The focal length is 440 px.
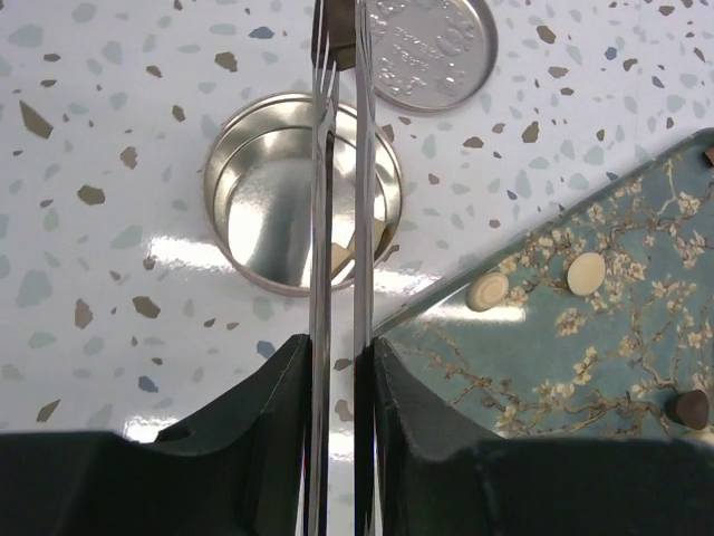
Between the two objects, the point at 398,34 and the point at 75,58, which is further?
the point at 398,34

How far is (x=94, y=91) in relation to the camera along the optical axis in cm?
32.4

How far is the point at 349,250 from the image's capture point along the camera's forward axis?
0.321 m

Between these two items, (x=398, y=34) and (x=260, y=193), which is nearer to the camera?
(x=260, y=193)

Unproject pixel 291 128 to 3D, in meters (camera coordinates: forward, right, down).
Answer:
(0.330, -0.055, -0.108)

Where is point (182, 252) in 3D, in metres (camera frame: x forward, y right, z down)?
(0.324, -0.136, -0.014)

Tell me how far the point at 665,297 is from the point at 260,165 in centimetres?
37.6

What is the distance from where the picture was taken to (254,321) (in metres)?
0.329

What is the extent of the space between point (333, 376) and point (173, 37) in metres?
0.295

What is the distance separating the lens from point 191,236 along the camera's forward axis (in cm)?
32.7

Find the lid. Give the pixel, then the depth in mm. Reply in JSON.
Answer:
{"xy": [435, 50], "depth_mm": 383}

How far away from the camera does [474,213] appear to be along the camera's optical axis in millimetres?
374

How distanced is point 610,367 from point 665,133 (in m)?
0.239

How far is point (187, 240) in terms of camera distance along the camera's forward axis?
0.326 metres

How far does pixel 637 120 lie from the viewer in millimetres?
418

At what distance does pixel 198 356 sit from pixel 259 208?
0.395 feet

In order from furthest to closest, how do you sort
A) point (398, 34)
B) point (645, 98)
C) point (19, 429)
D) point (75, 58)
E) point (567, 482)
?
1. point (645, 98)
2. point (398, 34)
3. point (75, 58)
4. point (19, 429)
5. point (567, 482)

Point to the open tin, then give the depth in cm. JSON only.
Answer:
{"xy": [240, 190], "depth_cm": 33.6}

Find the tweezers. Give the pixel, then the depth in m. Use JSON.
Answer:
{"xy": [324, 223], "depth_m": 0.152}

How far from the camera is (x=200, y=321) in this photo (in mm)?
321
